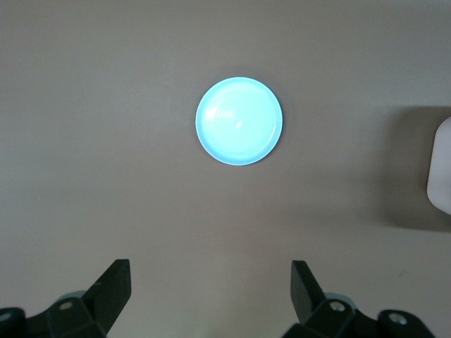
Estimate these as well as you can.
Input: How wide is the light blue plate at pixel <238, 116> from the gripper's point of view? No need to be exact.
Output: 184 mm
